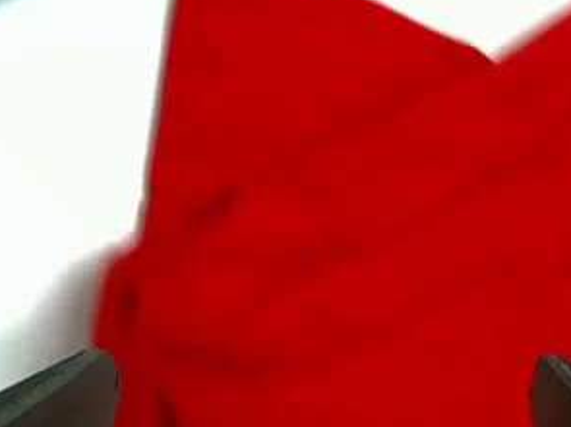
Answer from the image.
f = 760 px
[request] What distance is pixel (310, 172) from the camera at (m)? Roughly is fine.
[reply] The depth is 0.31 m.
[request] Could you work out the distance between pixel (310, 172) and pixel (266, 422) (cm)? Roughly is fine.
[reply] roughly 10 cm
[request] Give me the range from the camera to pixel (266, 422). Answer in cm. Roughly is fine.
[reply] It's roughly 28 cm from the lens.
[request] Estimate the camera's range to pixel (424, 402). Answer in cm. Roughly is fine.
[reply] Approximately 32 cm.
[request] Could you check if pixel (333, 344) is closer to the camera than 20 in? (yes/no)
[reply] yes
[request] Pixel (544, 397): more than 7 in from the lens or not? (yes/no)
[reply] no
